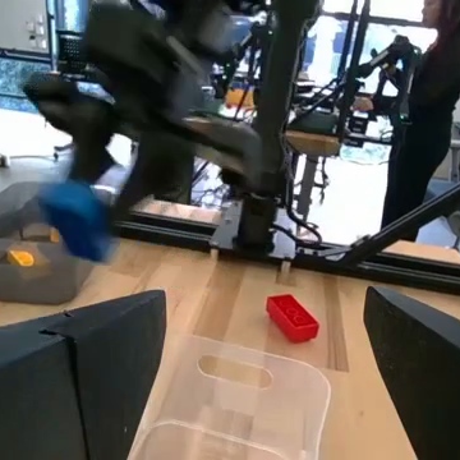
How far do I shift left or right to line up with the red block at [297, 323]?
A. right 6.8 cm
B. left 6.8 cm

A

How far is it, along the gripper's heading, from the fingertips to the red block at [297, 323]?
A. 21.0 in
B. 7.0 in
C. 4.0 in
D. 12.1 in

D

